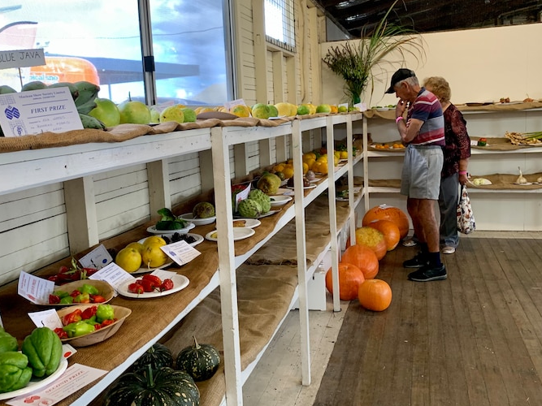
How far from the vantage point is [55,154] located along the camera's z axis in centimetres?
104

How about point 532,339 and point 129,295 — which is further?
point 532,339

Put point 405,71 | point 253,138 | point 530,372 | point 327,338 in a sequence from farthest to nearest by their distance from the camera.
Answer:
point 405,71 > point 327,338 > point 530,372 > point 253,138

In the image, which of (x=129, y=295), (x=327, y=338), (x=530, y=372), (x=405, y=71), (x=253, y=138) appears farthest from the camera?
(x=405, y=71)

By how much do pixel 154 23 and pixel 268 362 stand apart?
2119 mm

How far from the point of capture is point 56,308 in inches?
64.1

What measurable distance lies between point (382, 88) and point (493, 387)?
4.71 metres

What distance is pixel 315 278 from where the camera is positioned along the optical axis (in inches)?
160

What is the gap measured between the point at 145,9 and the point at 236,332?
1.94 metres

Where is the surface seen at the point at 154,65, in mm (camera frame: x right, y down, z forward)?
(-660, -781, 3059)

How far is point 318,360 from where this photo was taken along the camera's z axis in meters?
3.33

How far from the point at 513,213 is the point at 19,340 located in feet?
20.4

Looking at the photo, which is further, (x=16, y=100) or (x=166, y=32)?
(x=166, y=32)

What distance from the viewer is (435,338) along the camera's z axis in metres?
3.56

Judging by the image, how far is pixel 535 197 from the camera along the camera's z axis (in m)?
6.40

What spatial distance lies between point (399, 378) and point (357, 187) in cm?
342

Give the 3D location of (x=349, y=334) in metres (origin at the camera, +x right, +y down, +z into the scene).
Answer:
(0.53, 0.89, 3.68)

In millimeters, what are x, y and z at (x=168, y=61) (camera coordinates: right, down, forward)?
(-619, -856, 3258)

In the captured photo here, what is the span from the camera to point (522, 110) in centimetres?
629

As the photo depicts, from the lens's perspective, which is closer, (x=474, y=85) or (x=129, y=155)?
(x=129, y=155)

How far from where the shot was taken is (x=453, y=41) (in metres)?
6.54

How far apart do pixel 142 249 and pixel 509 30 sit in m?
5.80

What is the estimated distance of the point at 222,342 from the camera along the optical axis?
2.33 meters
